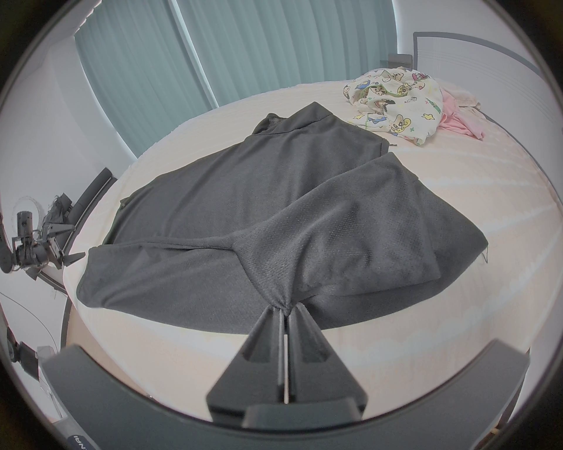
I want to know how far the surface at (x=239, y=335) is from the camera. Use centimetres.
Roughly 9.4 cm.

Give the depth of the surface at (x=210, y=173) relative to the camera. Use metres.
It's roughly 0.241 m from the lens.

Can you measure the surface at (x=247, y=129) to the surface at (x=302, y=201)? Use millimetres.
approx 365 mm

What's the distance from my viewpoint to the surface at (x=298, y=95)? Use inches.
Close to 22.1 in.

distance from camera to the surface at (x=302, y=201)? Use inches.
The depth is 4.7 in.

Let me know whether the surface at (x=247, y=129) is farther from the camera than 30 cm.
yep

